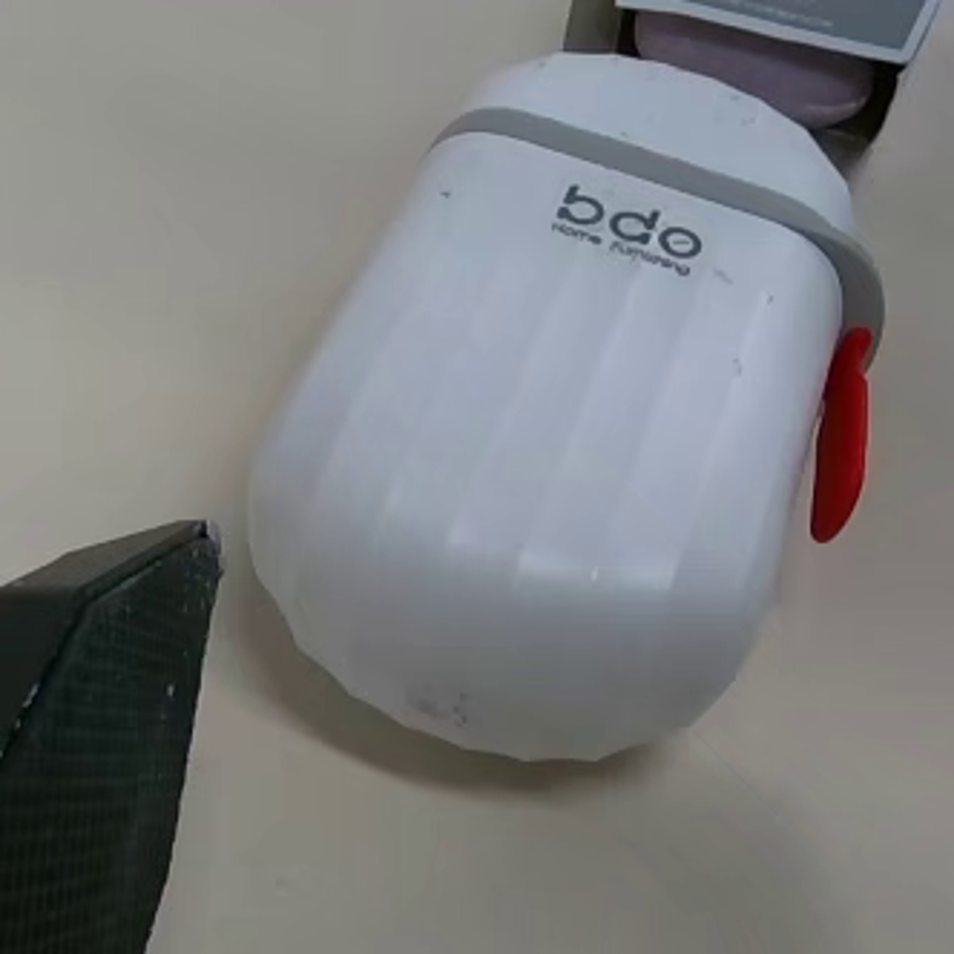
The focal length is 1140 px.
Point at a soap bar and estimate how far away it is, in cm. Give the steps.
Pixel: (814, 87)
Edge pixels: (635, 46), (865, 100)
Size in the image = sqrt((865 - 635)^2 + (100 - 46)^2) = 236 px
Real size: about 4.7 cm
Distance = focal length * real size / size in the image = 1140 * 4.7 / 236 = 22.7 cm
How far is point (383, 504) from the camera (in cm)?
12.4
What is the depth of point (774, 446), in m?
0.135
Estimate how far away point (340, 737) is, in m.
0.143
